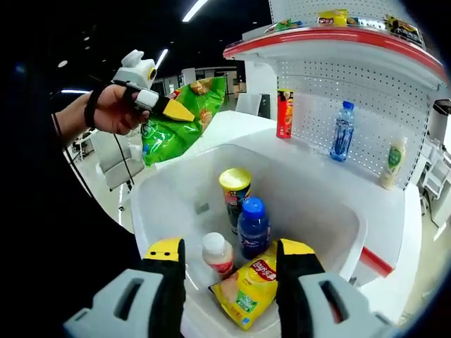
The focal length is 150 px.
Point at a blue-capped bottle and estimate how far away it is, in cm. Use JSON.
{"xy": [253, 227], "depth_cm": 26.1}
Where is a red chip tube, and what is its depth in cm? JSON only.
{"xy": [285, 113], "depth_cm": 53.9}
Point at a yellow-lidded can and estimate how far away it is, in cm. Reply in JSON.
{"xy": [235, 194], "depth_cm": 31.1}
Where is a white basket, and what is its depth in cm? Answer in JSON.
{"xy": [338, 222], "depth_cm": 20.5}
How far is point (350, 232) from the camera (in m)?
0.169
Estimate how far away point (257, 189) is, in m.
0.373
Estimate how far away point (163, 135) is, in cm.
20.2
